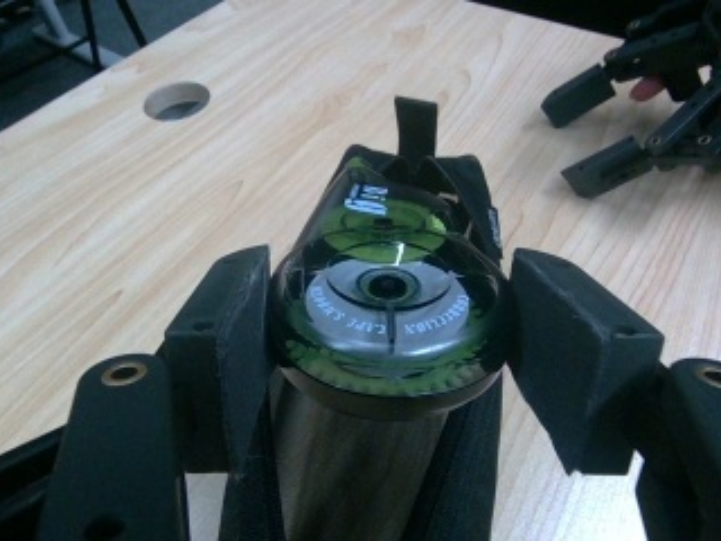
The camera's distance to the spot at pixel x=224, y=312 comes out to 7.7 cm.
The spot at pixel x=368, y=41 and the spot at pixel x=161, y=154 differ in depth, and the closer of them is the spot at pixel x=161, y=154.
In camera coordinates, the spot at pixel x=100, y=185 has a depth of 30.5 cm.
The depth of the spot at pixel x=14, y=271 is 26.5 cm.
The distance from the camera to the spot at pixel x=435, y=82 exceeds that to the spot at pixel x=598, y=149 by 5.1 cm.
